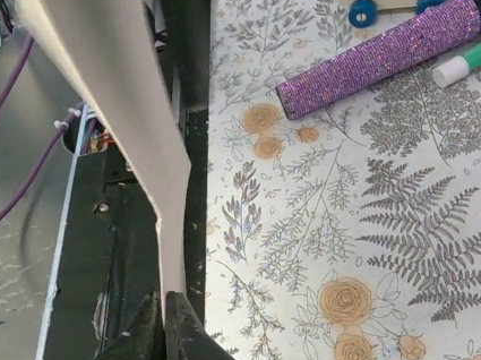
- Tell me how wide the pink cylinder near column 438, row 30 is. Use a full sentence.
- From the image, the width of the pink cylinder near column 438, row 30 is estimated at 4 cm.
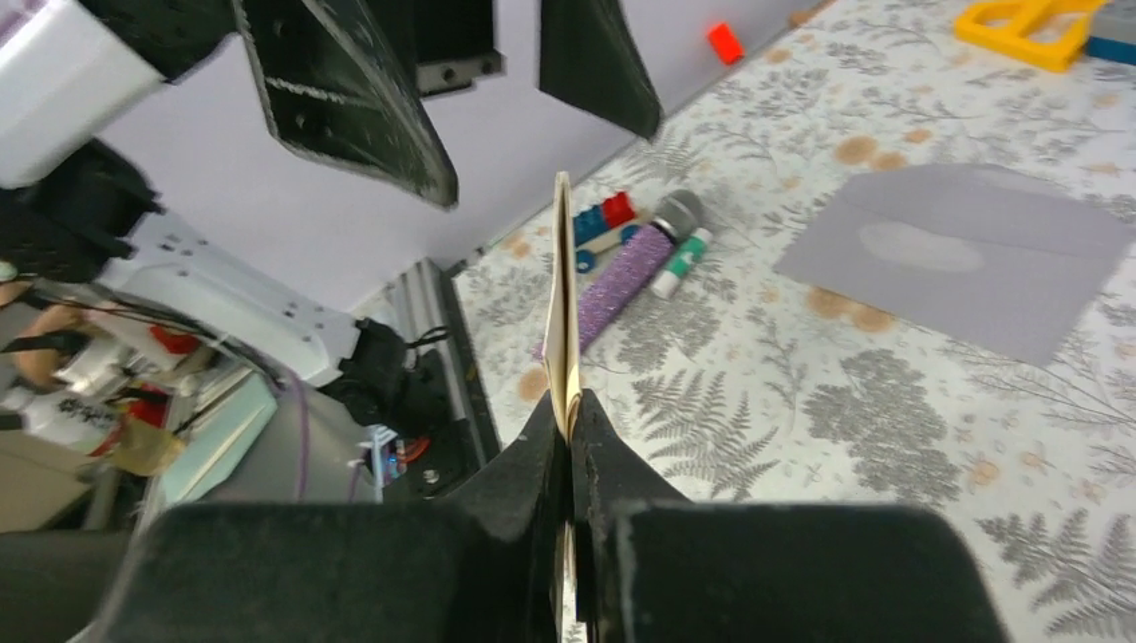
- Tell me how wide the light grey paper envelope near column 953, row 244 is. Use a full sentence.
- From the image, the width of the light grey paper envelope near column 953, row 244 is estimated at 22 cm.
